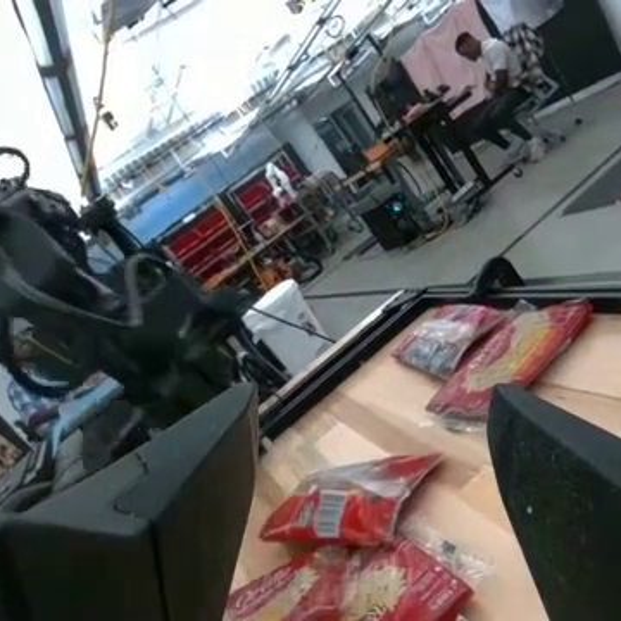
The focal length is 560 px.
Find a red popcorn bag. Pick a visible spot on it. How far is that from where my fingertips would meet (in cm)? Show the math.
Where the fingertips would meet: at (378, 409), depth ~ 10.9 cm
Red popcorn bag: at (511, 361), depth ~ 53.8 cm
Ahead = object depth - fingertip depth = 53.8 - 10.9 = 42.9 cm
Right of the fingertips ~ 17.1 cm
Down from the fingertips ~ 2.6 cm
Straight-line distance = sqrt(ahead**2 + right**2 + down**2) = sqrt(42.9**2 + 17.1**2 + 2.6**2) = 46.3 cm
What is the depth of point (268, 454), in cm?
77.4
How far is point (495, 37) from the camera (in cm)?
469.1
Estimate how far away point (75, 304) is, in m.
0.423
